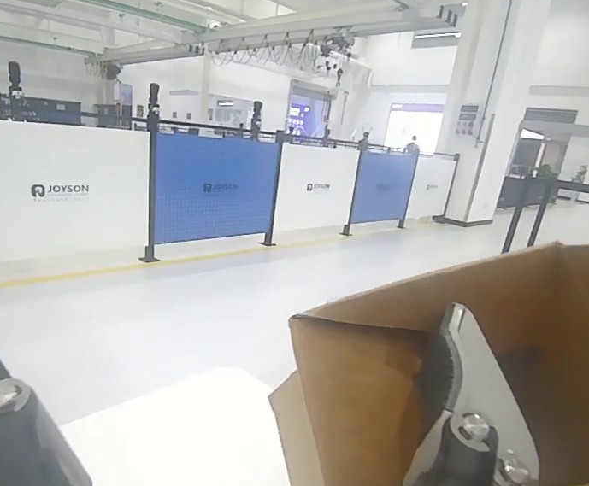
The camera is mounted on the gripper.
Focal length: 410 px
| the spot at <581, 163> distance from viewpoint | 715 cm |
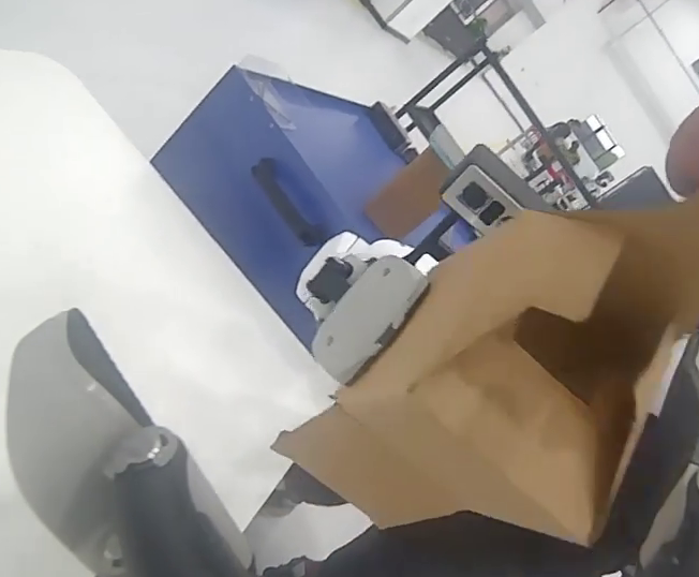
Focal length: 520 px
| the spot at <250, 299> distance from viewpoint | 73 cm |
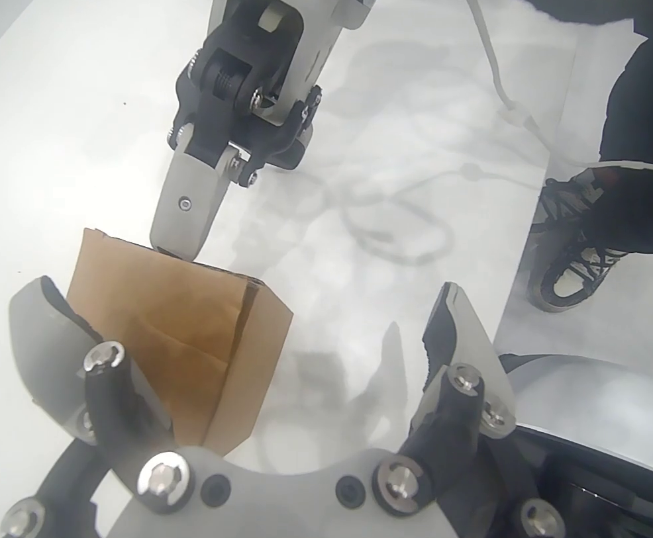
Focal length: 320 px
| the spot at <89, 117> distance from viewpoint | 27 cm |
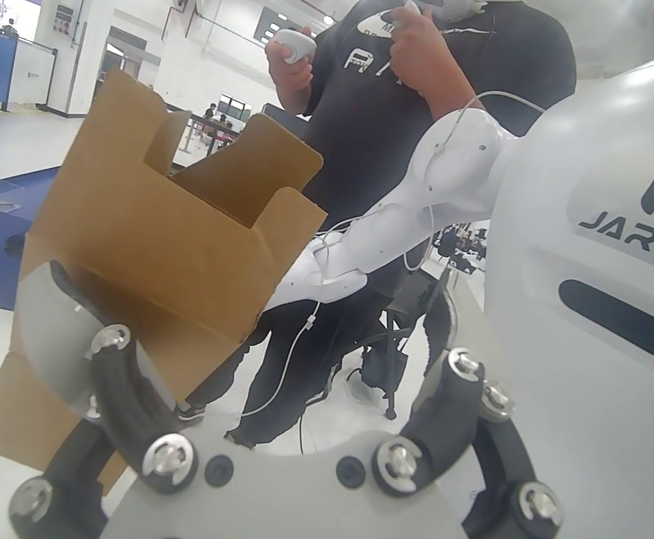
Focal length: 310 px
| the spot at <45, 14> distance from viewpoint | 375 cm |
